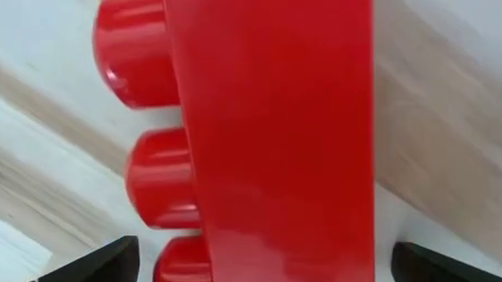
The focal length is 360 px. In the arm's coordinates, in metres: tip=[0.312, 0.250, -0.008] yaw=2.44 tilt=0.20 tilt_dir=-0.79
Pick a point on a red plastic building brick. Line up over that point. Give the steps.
Red plastic building brick: at (257, 167)
Going straight down, the gripper lands at: (269, 252)
Gap right in the picture ≈ -0.001 m
Gap up in the picture ≈ 0.034 m
Picture right, in the arm's axes = (cos(yaw), sin(yaw)) = (cos(2.44), sin(2.44)) = (-0.764, 0.645)
Picture up, in the arm's axes = (-sin(yaw), cos(yaw)) = (-0.645, -0.764)
Move = gap right * picture right + gap up * picture up = -0.001 * (-0.764, 0.645) + 0.034 * (-0.645, -0.764) = (-0.021, -0.027) m
New position = tip + move = (0.312, 0.250) + (-0.021, -0.027) = (0.291, 0.223) m
Length of the move = sqrt((-0.021)^2 + (-0.027)^2) = 0.034 m
Already lined up (within 0.02 m)? 0.034 >= 0.02, so no
